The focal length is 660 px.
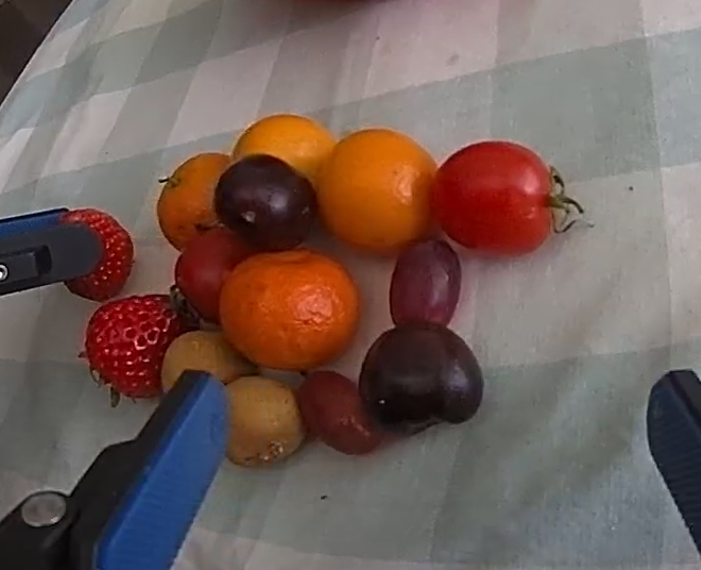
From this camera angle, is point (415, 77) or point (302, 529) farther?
point (415, 77)

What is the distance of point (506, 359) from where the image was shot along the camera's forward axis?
16.5cm

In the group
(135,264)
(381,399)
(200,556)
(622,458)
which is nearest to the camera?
(622,458)

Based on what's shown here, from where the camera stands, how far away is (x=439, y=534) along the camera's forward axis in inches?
5.87

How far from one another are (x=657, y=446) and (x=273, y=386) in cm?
10.5

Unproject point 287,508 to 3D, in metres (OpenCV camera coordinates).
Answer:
(-0.019, 0.063, 0.175)

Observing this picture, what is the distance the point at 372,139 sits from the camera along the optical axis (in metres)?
0.181

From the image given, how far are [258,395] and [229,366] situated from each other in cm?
2.0

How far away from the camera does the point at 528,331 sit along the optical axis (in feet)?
0.543

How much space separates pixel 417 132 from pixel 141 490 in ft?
0.534

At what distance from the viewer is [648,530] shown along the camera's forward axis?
126 mm

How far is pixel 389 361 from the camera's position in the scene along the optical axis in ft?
0.518

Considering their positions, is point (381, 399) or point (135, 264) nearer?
point (381, 399)

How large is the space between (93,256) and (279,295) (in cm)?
8.7

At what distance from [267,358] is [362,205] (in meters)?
0.049

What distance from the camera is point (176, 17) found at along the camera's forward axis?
1.171ft

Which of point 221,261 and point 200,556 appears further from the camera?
point 221,261

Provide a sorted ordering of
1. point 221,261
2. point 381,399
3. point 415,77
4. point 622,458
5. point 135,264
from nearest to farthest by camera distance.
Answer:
point 622,458 → point 381,399 → point 221,261 → point 415,77 → point 135,264

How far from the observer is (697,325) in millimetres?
140

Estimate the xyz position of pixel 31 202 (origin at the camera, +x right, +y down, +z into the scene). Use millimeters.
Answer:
(-186, -42, 343)

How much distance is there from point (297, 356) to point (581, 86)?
120mm

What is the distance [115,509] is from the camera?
81 millimetres

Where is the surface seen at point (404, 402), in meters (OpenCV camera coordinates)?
(0.012, 0.028, 0.153)
